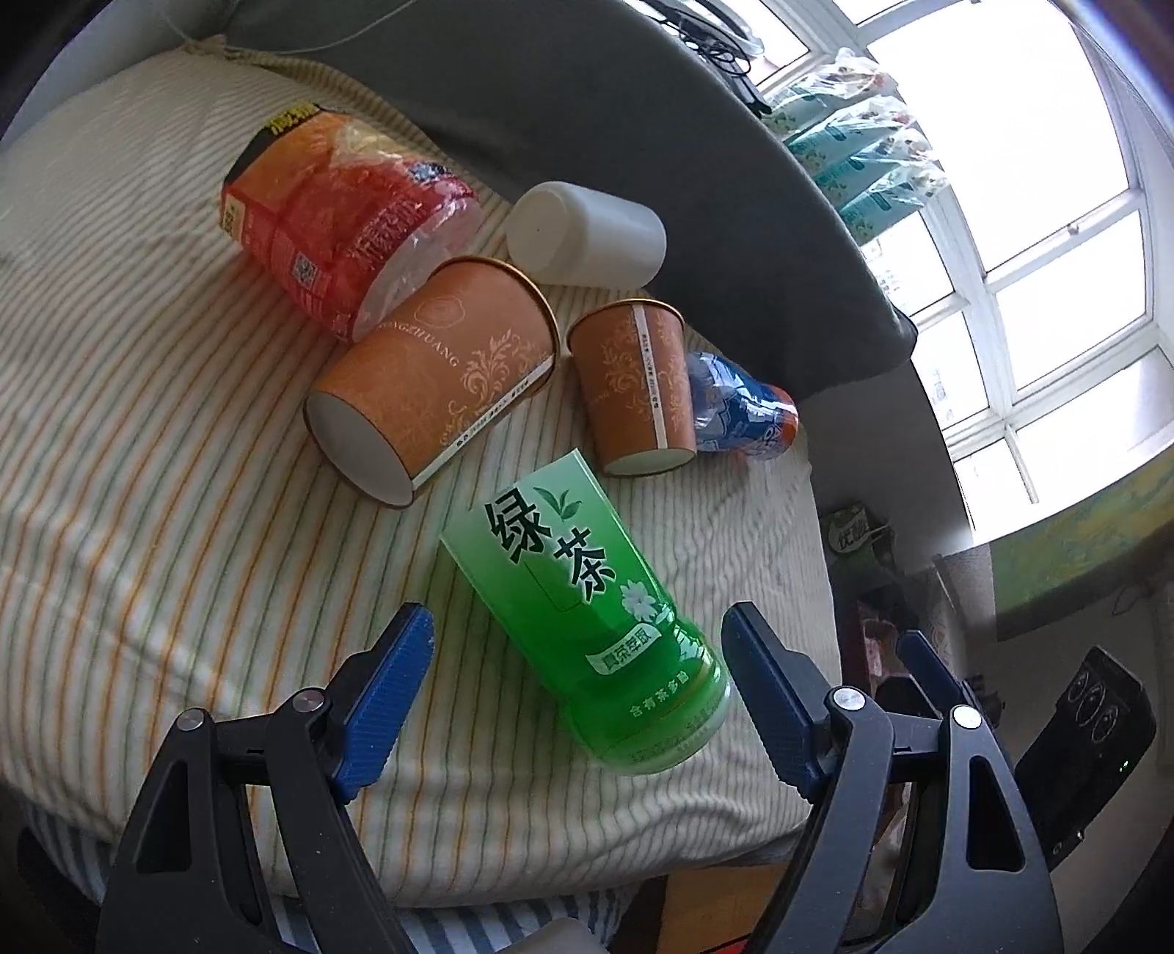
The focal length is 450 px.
<question>Suppose someone exchanges the positions of the white cup and the red-orange snack pack; where would the red-orange snack pack sit relative to the white cup in the photo, right or left?</question>
<answer>right</answer>
<question>Project the centers of the white cup and the red-orange snack pack onto the image's horizontal axis. Which end of the resulting interval, left or right, comes from the white cup?</question>
<answer>right</answer>
<question>For an observer way out past the white cup and the green tea bottle at [587, 610], facing the camera, which would be the background object, the white cup or the green tea bottle at [587, 610]?</question>
<answer>the green tea bottle</answer>
<question>In a depth image where larger numbers mean farther from the camera, which would have the larger value, the green tea bottle at [587, 610] or the white cup?</question>
<answer>the white cup</answer>
